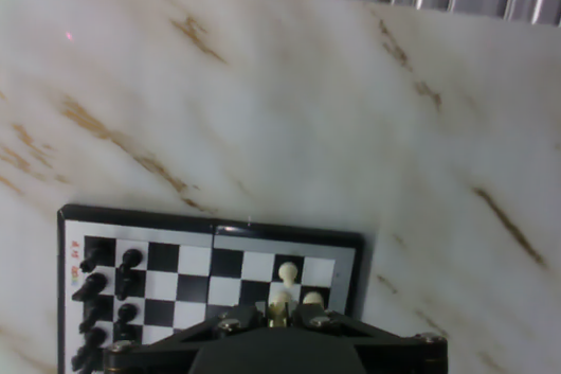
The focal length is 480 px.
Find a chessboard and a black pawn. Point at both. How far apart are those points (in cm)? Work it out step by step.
Chessboard: pixel (158, 269), depth ≈ 34.0 cm
Black pawn: pixel (92, 288), depth ≈ 32.9 cm
Difference in the image plane ≈ 4.3 cm
Depth difference = 34.0 − 32.9 = 1.1 cm
Total distance = √(difference in the image plane² + depth difference²) = √(4.3² + 1.1²) = 4.4 cm
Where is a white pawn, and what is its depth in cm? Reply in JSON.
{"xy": [287, 269], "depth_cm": 33.7}
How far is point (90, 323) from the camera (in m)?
0.329
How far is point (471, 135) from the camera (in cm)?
33.3
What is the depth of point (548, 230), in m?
0.354
